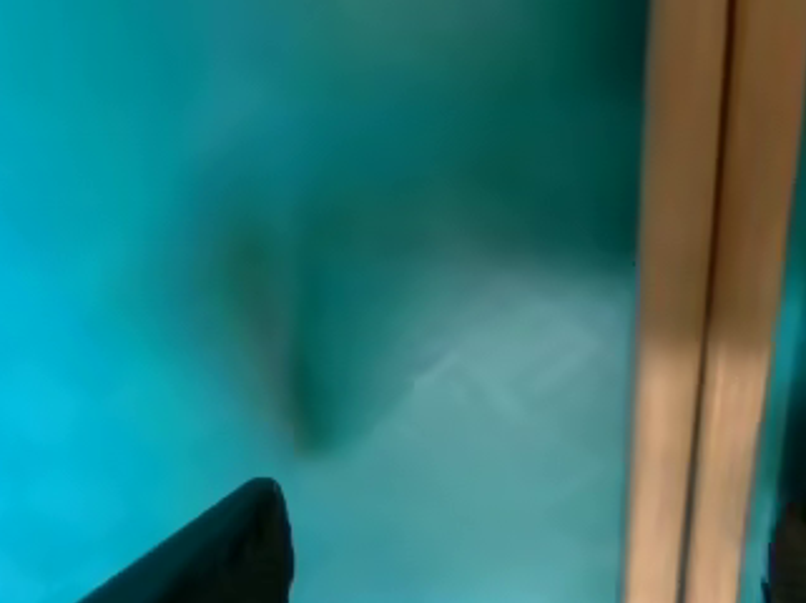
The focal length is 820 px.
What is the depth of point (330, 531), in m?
0.105
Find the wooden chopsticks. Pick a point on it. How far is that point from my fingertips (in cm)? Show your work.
Where the fingertips would meet: pixel (526, 527), depth ≈ 9.5 cm
Wooden chopsticks: pixel (721, 232), depth ≈ 8.2 cm
Ahead = object depth − fingertip depth = 8.2 − 9.5 = -1.3 cm
Right of the fingertips ≈ 2.0 cm
Down from the fingertips ≈ -3.4 cm
Straight-line distance = √(ahead² + right² + down²) = √((-1.3)² + 2.0² + (-3.4)²) = 4.2 cm
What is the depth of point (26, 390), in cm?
9.8
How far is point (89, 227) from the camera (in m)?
0.088
